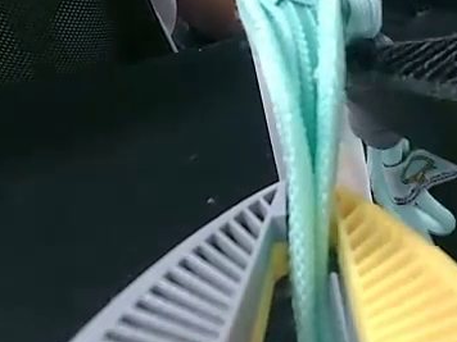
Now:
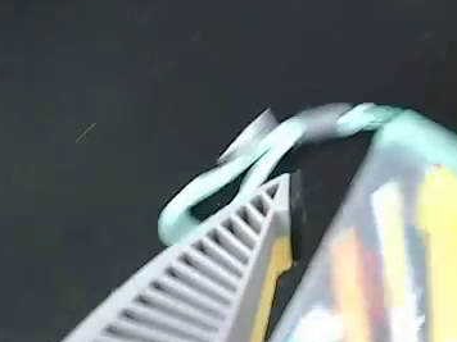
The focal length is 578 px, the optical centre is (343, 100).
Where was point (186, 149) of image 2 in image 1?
hidden
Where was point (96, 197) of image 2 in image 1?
out of view
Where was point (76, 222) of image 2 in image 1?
out of view
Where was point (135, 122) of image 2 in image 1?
hidden
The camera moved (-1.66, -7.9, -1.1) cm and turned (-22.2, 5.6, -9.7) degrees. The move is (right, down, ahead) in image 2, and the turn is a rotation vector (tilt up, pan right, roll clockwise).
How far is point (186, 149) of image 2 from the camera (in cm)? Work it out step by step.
In image 1: hidden, so can't triangulate
Depth ≈ 37.8 cm
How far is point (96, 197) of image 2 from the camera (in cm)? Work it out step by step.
In image 1: out of view, so can't triangulate
Depth ≈ 36.2 cm
